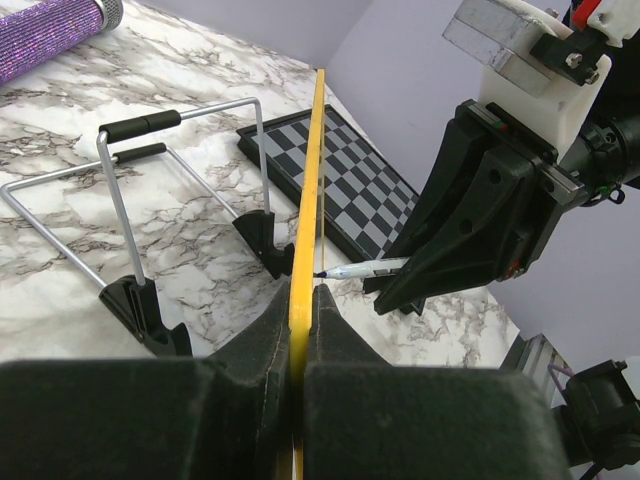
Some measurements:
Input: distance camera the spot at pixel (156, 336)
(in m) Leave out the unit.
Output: 0.257
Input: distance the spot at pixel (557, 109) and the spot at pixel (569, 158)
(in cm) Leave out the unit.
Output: 4.6
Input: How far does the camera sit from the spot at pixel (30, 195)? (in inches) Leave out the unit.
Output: 11.0
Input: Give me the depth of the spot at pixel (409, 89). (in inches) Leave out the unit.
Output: 32.1
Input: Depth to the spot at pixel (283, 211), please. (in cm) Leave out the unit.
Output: 46.6
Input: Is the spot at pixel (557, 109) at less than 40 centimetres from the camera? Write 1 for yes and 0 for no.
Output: 1
